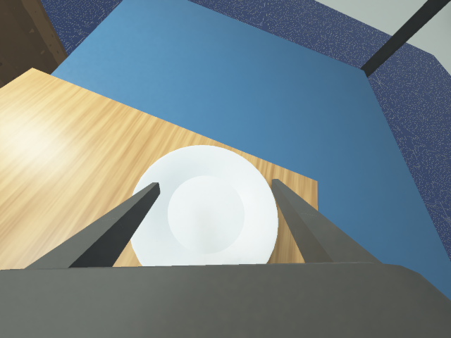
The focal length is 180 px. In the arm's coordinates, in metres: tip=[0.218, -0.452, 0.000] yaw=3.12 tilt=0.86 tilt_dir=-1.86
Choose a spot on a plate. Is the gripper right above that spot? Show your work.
Plate: at (206, 210)
Going straight down, the gripper lands at: (200, 211)
Error right in the image ≈ 0.007 m
Error up in the image ≈ 0.000 m
Image right, in the arm's axes = (cos(yaw), sin(yaw)) = (cos(3.12), sin(3.12)) = (-1.000, 0.022)
Image up, in the arm's axes = (-sin(yaw), cos(yaw)) = (-0.022, -1.000)
Move = error right * image right + error up * image up = 0.007 * (-1.000, 0.022) + 0.000 * (-0.022, -1.000) = (-0.007, 0.000) m
Target = tip + move = (0.218, -0.452) + (-0.007, 0.000) = (0.211, -0.452) m
Distance to move = sqrt((-0.007)^2 + 0.000^2) = 0.007 m
Lined up (within 0.02 m)? 0.007 < 0.02, so yes
